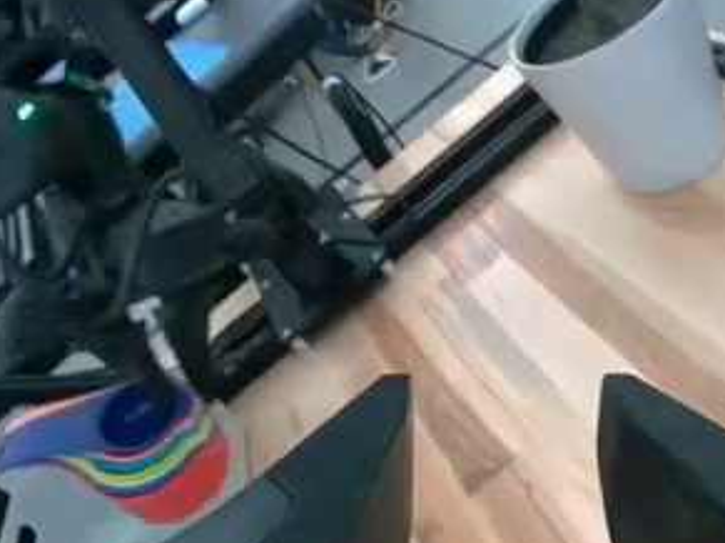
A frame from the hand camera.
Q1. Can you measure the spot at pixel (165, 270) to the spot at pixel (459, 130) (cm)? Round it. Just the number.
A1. 47

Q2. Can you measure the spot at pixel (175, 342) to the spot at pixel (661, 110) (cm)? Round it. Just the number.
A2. 35

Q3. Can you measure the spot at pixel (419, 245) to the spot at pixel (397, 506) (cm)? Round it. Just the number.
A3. 66

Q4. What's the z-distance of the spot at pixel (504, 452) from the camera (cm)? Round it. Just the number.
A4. 51

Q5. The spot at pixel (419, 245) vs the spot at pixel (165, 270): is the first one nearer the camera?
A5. nope

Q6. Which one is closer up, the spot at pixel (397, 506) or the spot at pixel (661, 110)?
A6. spot at pixel (397, 506)

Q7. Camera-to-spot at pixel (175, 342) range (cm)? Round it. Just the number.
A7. 50

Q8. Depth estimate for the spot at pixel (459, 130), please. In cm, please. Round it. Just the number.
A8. 85

